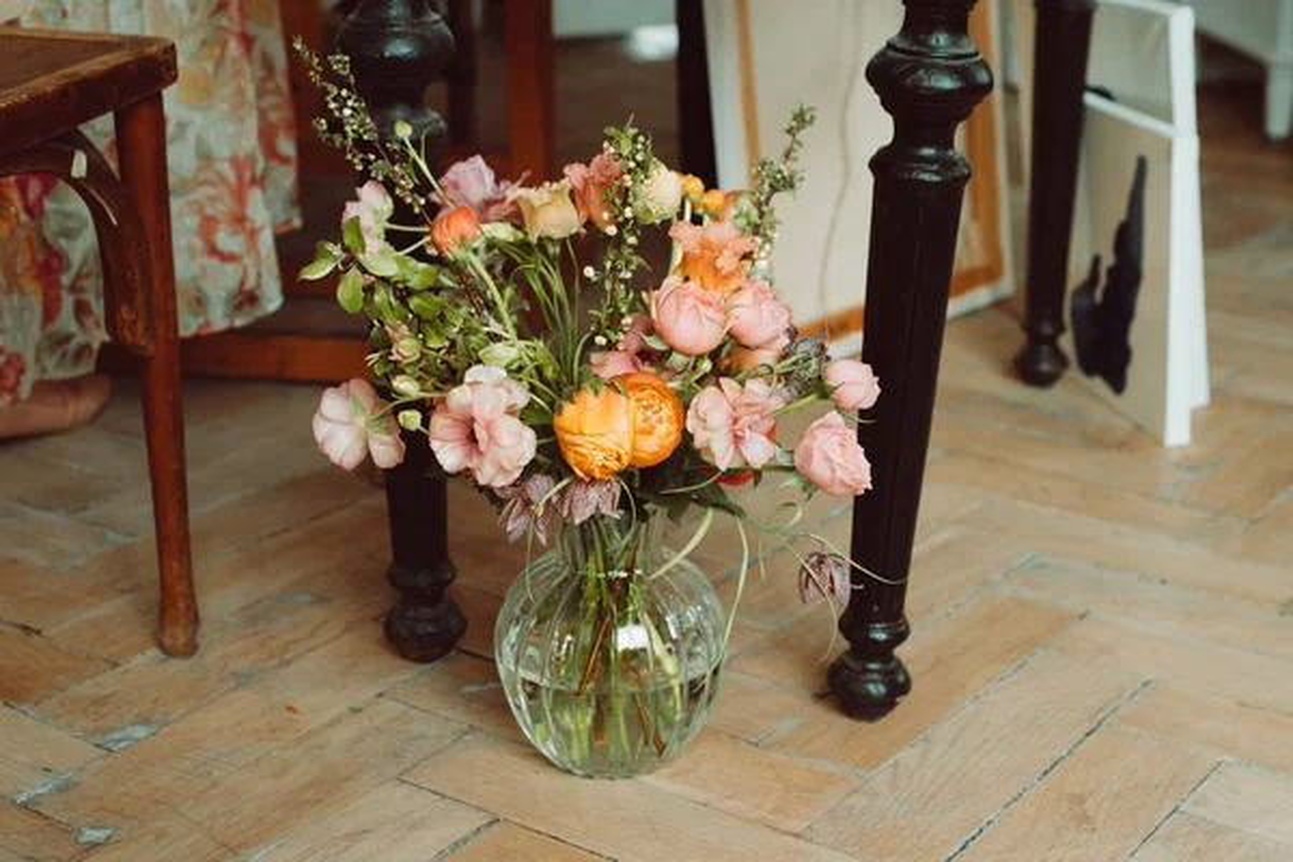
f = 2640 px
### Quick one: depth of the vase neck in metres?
1.88 meters

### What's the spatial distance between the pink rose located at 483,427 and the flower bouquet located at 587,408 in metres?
0.07 meters

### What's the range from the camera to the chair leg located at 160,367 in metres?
2.02 meters

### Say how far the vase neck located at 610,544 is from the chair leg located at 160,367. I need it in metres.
0.40 meters

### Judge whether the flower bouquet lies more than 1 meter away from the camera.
yes

